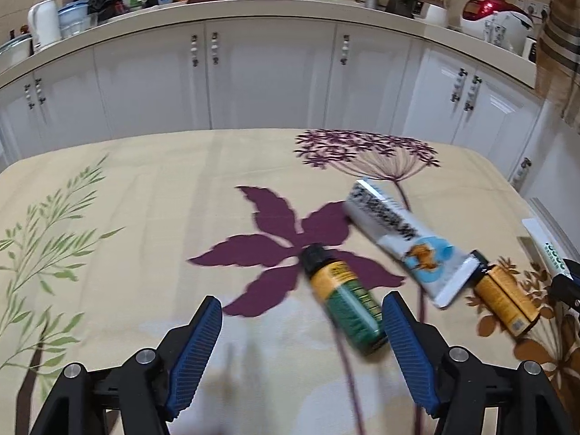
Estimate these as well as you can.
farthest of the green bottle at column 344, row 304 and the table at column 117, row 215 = the table
